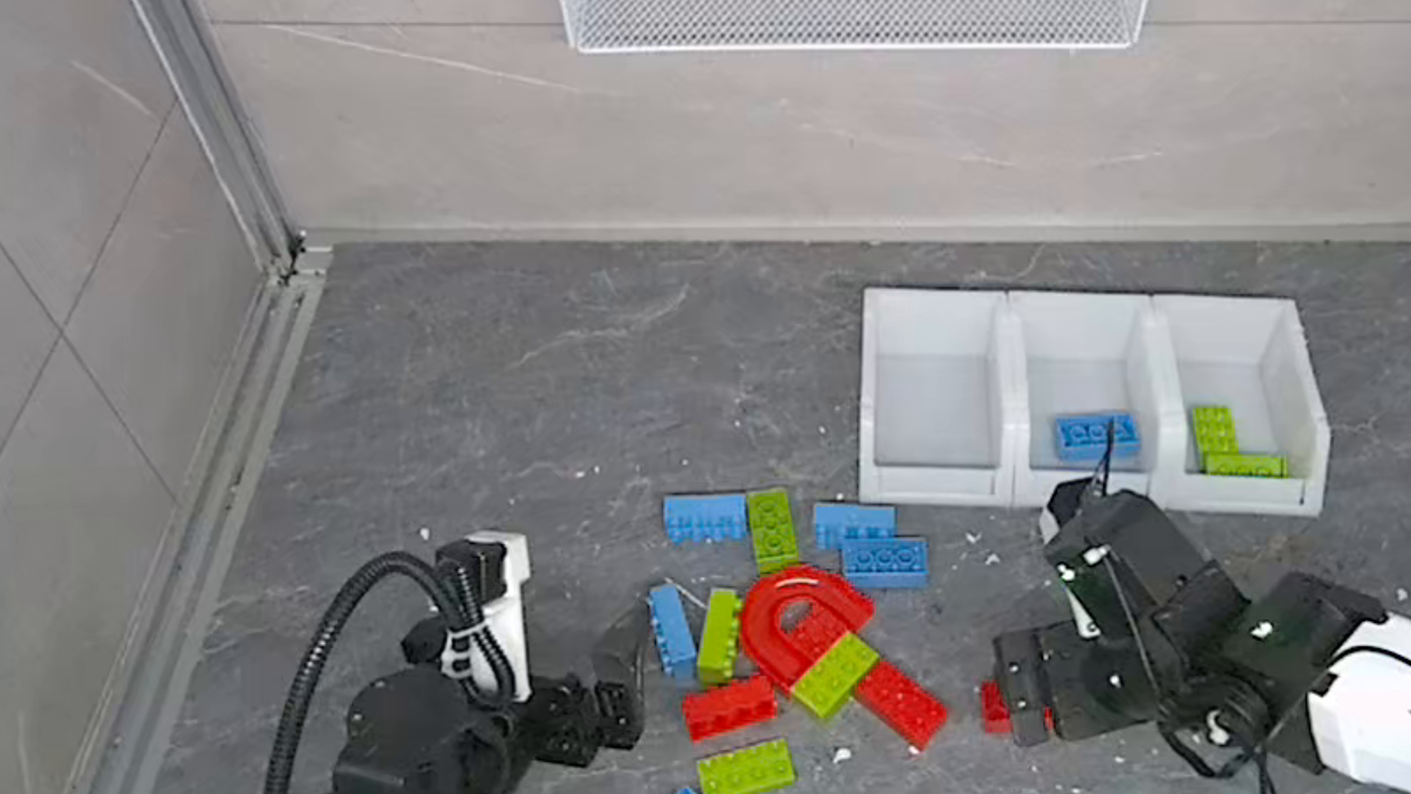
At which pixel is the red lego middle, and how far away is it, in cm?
(913, 712), 91.5 cm
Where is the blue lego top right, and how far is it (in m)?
(877, 564), 0.987 m
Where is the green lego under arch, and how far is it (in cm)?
(836, 676), 93.0 cm
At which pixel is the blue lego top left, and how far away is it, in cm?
(694, 516), 100.6 cm
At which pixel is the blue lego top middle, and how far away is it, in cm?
(833, 523), 99.6 cm
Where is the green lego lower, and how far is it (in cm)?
(774, 759), 89.9 cm
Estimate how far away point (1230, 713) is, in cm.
59.5
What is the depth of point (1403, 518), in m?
1.039
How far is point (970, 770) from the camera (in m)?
0.904
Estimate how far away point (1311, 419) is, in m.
1.013
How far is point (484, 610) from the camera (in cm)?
68.9
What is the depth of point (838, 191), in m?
1.220
